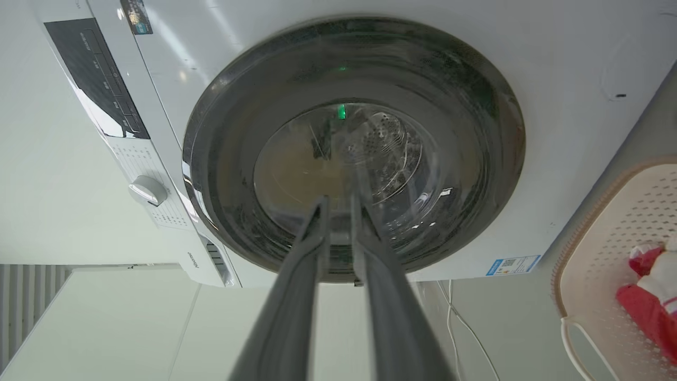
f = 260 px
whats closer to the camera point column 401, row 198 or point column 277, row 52 point column 277, row 52
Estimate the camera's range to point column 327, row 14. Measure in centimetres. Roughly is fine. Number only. 28
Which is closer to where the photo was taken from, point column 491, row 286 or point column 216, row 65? point column 216, row 65
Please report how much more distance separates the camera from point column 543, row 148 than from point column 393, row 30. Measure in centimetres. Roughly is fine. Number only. 13
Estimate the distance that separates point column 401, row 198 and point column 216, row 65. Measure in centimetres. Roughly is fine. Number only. 35
